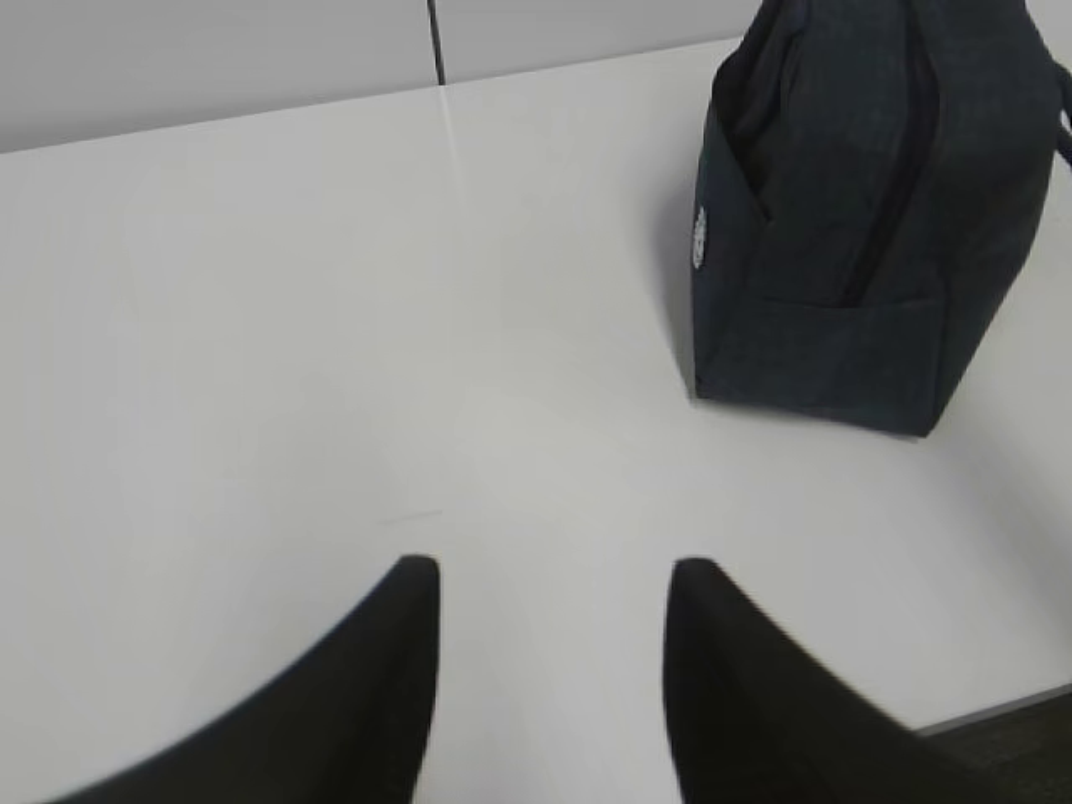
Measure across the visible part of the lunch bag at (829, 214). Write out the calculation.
True size ≈ 16.8 cm
Endpoints: (694, 211), (1039, 220)
Apparent size = √((1039 - 694)² + (220 - 211)²) = 345 px
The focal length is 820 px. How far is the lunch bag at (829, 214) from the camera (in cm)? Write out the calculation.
Depth = focal length × true size / apparent size = 820 × 16.8 / 345 = 39.9 cm
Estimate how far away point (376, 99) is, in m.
0.711
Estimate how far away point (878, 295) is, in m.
0.391
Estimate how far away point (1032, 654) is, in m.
0.371
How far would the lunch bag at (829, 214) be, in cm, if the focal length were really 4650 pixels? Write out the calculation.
Depth = focal length × true size / apparent size = 4650 × 16.8 / 345 = 226.4 cm
